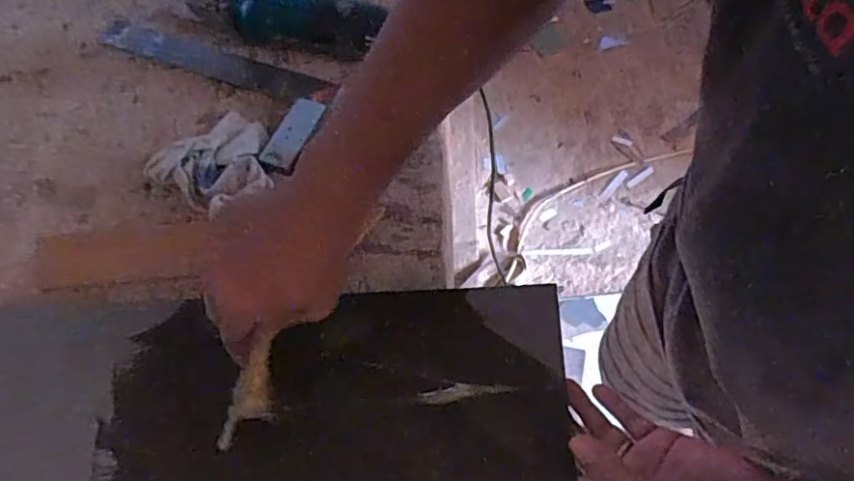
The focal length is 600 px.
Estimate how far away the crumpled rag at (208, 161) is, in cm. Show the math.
Opposite edges: (152, 187), (264, 126)
True size ≈ 13.0 cm
Size in the image = √((264 − 152)² + (187 − 126)²) = 128 px
Distance = focal length × true size ÷ size in the image = 600 × 13.0 ÷ 128 = 60.9 cm
